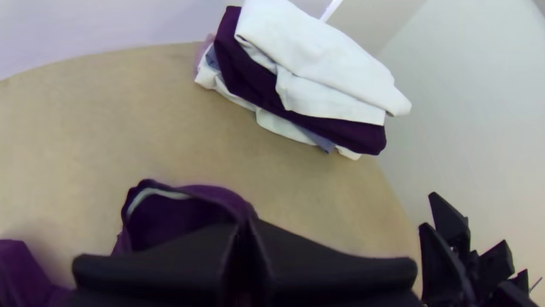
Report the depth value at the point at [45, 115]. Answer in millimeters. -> Approx. 199 mm
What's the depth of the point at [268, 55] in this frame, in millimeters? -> Approx. 301 mm
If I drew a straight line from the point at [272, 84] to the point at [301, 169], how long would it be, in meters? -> Approx. 0.137 m
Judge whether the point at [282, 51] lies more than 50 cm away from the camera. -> No
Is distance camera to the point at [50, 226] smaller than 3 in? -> No
